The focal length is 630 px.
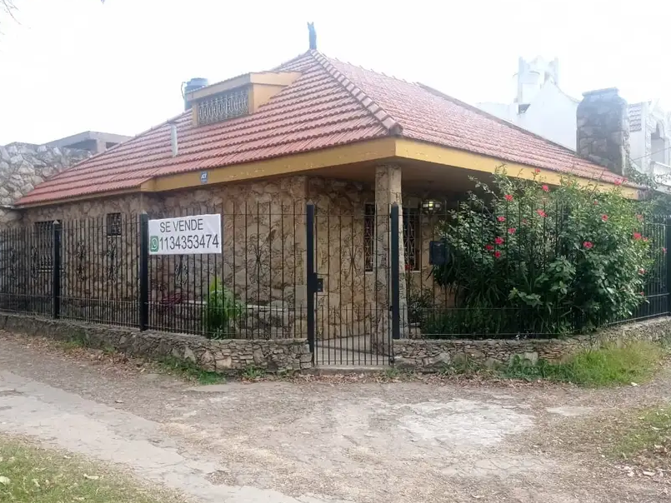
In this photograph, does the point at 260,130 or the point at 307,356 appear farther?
the point at 260,130

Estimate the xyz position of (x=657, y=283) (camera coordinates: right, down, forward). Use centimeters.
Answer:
(573, 58, 1143)

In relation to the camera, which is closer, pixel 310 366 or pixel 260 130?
pixel 310 366

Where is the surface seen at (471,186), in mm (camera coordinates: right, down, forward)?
(2544, -1211, 11958)

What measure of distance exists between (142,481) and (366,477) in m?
1.66

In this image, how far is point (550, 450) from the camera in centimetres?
539

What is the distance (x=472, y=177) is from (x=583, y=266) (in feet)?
7.02

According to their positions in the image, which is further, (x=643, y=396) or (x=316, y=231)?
(x=316, y=231)

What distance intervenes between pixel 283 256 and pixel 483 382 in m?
3.74

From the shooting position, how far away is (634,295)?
908 cm

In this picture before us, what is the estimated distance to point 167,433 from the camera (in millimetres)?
5782

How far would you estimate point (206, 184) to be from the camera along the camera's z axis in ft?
35.3

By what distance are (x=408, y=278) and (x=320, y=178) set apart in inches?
85.9

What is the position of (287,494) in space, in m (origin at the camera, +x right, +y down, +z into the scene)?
(-0.33, 1.71, 4.37)

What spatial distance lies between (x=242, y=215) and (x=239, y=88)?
130 inches

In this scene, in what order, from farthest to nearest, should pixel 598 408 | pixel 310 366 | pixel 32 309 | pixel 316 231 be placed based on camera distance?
pixel 32 309, pixel 316 231, pixel 310 366, pixel 598 408

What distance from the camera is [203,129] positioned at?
13.0m

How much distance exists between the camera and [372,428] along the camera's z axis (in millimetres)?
6031

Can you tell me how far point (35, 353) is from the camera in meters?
9.85

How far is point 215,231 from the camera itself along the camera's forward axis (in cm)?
861

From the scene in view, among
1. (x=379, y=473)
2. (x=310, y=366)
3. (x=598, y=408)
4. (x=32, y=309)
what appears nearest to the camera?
(x=379, y=473)

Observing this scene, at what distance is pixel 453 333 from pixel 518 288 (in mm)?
1052

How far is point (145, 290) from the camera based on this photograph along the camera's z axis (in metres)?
9.30
